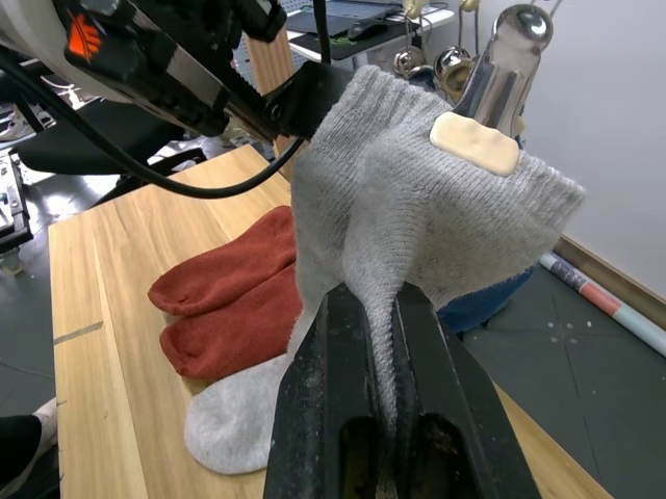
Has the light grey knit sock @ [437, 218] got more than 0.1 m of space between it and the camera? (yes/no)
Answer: no
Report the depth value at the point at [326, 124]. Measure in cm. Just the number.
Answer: 10
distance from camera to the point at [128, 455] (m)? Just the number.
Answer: 0.29
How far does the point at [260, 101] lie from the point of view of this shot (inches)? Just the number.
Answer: 5
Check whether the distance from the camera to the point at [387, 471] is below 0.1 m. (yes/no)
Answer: yes
